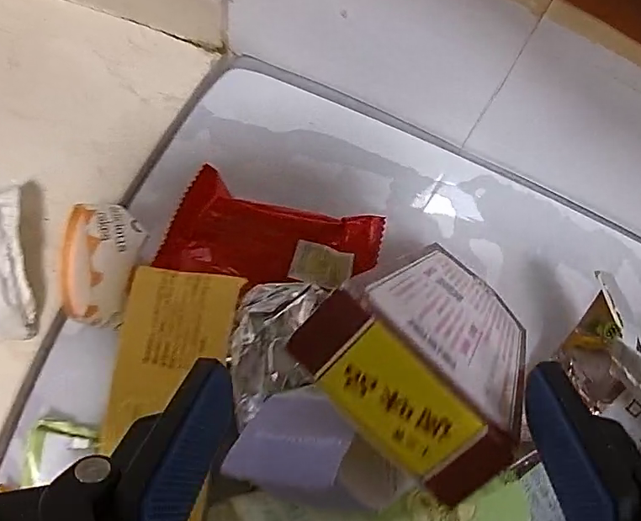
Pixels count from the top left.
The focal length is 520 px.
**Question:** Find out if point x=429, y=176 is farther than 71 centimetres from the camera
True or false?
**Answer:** false

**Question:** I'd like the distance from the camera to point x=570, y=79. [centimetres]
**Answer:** Close to 20.6 centimetres.

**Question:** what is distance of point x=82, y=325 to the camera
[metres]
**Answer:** Close to 0.229 metres.

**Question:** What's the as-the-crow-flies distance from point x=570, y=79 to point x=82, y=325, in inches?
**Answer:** About 10.1 inches apart.

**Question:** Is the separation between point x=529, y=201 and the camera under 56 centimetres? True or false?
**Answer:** true

